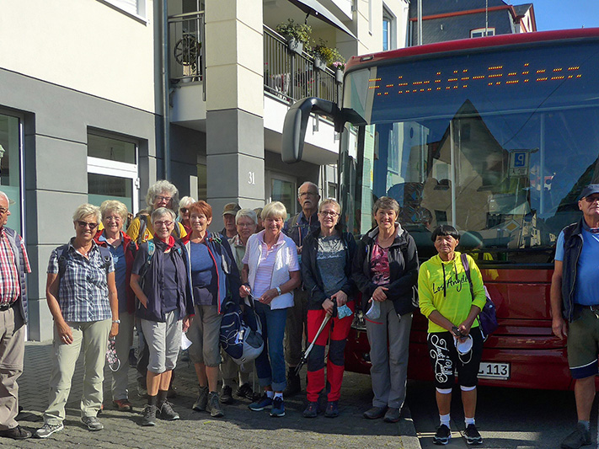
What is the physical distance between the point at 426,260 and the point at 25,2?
617cm

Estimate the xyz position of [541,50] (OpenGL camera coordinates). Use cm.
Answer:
(201, 145, -505)

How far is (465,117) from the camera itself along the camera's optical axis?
516 centimetres

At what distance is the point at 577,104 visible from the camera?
485cm

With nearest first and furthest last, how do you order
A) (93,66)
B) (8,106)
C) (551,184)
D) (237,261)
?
(551,184) → (237,261) → (8,106) → (93,66)

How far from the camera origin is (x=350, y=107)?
18.9 feet

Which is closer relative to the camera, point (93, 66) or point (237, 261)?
point (237, 261)

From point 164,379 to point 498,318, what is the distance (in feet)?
9.25

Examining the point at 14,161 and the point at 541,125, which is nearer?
the point at 541,125

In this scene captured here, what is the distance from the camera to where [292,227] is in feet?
20.2

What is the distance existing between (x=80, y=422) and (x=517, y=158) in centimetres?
419

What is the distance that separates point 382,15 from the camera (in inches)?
799

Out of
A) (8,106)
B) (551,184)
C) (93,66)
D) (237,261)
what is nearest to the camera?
(551,184)

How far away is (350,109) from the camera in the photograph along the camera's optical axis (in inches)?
227

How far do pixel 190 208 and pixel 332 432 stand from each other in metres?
2.22

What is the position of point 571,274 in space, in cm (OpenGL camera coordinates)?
(199, -36, -443)

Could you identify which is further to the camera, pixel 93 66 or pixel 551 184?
pixel 93 66

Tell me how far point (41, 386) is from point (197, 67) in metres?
6.44

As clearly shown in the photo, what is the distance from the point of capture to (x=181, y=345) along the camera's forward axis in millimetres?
5120

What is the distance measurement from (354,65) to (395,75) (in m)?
0.48

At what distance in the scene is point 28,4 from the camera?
7.83 metres

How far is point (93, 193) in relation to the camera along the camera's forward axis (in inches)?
360

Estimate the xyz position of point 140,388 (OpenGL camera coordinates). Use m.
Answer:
(-1.49, -1.53, -5.69)
